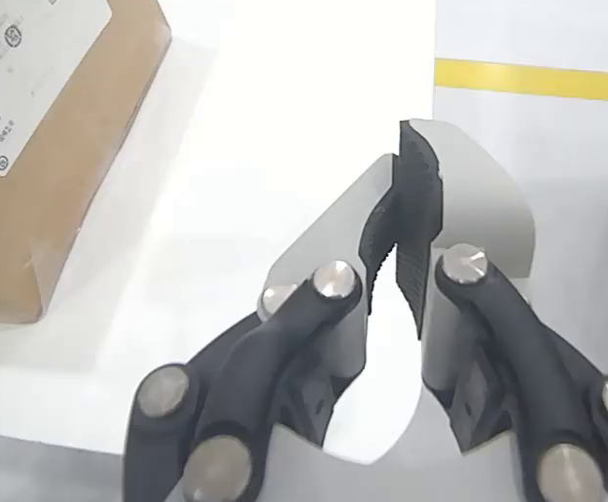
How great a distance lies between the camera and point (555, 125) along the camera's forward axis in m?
1.033

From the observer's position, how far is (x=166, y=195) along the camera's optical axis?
0.320 metres

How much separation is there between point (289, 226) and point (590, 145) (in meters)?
1.009

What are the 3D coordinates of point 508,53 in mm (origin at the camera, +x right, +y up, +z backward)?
(524, 517, -1117)

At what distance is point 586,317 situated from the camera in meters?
0.877

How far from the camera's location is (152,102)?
1.140 ft

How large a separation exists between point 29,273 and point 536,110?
1094 millimetres

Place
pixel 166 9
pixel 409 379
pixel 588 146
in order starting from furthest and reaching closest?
pixel 588 146, pixel 166 9, pixel 409 379

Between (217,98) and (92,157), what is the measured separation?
0.087 m

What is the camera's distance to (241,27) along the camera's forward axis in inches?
14.41

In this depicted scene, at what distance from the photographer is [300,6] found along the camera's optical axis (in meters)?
0.370

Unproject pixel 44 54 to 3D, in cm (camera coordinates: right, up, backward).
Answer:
(-14.9, 11.1, -27.9)

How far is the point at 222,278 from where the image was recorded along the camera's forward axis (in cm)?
29.7

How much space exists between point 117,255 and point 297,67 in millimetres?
175

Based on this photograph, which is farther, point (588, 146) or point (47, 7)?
point (588, 146)

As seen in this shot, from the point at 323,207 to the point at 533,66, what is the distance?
3.529 feet

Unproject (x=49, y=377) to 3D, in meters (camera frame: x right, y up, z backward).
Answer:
(-0.133, -0.065, -0.288)

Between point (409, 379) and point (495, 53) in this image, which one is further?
point (495, 53)

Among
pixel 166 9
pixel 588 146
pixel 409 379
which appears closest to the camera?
pixel 409 379

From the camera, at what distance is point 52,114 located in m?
0.287

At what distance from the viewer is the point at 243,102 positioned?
1.117ft

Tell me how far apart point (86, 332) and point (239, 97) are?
6.84 inches

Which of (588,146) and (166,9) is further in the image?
(588,146)
